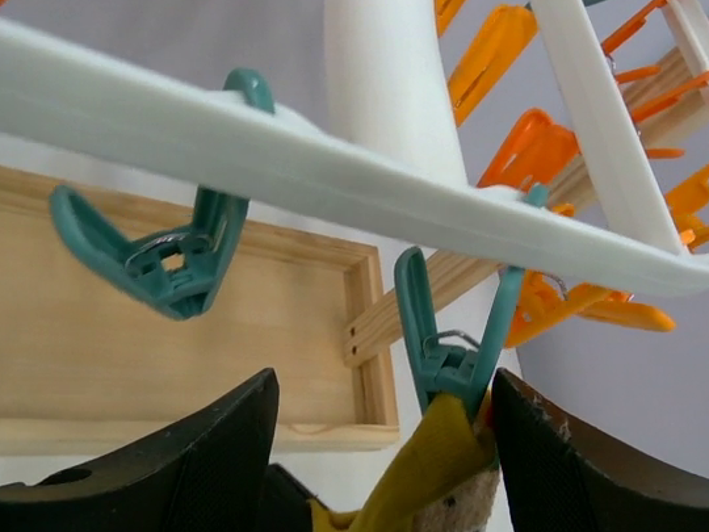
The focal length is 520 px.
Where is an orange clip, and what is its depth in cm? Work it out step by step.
Position in the image: (510, 25)
Edge pixels: (469, 48), (502, 74)
Apparent size = sqrt((502 - 469)**2 + (74 - 48)**2) = 42 px
Real size ~ 1.8 cm
Depth = focal length * real size / apparent size = 520 * 1.8 / 42 = 22.3 cm
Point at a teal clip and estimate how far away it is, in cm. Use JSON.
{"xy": [452, 369], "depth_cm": 13.0}
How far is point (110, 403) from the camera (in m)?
0.446
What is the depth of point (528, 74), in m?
0.635
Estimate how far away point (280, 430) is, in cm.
46.9
